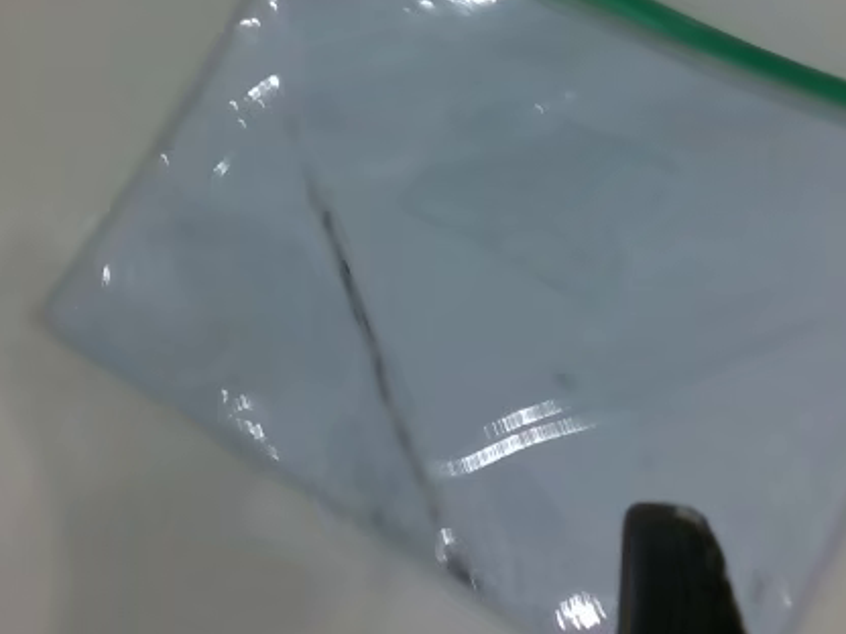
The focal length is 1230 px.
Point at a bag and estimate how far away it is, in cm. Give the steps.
Pixel: (556, 244)
Edges: (386, 532), (665, 6)
Span in the image = √((665 - 386)² + (532 - 6)²) = 595 px
Physical span ≈ 21.9 cm
Depth = focal length · physical span / span in the image = 1230 · 21.9 / 595 = 45.3 cm
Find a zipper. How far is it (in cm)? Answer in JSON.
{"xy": [657, 11], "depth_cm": 46.5}
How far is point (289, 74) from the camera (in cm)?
49.8
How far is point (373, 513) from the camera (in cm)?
43.3
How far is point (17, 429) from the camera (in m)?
0.483
